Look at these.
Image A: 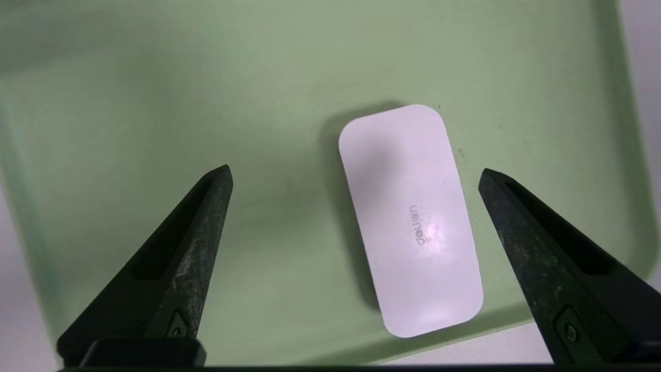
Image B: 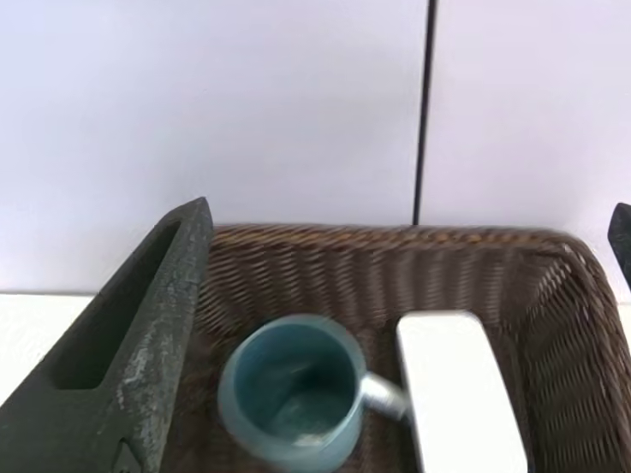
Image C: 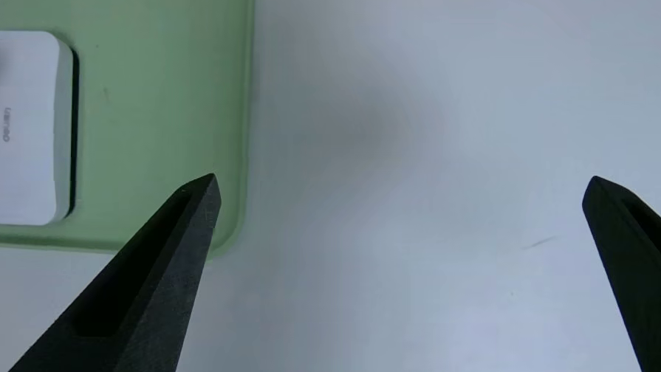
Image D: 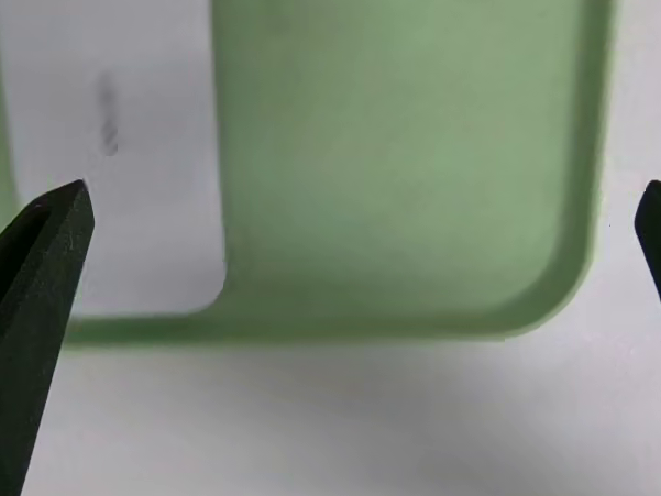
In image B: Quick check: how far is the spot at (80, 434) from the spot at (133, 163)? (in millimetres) about 291 millimetres
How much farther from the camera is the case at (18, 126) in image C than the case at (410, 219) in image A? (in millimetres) 144 millimetres
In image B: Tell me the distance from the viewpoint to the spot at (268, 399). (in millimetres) about 372 millimetres
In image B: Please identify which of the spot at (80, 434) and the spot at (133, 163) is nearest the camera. the spot at (80, 434)
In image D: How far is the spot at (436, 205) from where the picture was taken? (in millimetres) about 250 millimetres
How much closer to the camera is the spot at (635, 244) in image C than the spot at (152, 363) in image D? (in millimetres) 172 millimetres
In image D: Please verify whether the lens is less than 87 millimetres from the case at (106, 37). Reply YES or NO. NO
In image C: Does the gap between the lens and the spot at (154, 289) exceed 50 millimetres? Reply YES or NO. YES
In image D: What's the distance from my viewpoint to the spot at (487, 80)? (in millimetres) about 239 millimetres
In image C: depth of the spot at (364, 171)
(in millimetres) about 327 millimetres
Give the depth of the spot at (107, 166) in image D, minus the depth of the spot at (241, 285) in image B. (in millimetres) -205 millimetres
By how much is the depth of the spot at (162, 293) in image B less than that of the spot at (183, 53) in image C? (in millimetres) 251 millimetres
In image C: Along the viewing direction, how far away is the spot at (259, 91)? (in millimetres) about 339 millimetres
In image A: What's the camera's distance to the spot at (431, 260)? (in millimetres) about 184 millimetres
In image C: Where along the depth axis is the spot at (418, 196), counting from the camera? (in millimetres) about 321 millimetres
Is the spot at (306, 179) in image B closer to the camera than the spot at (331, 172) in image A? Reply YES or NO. NO
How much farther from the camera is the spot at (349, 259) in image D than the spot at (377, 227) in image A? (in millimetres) 72 millimetres
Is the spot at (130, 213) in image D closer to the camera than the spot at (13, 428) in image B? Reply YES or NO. NO
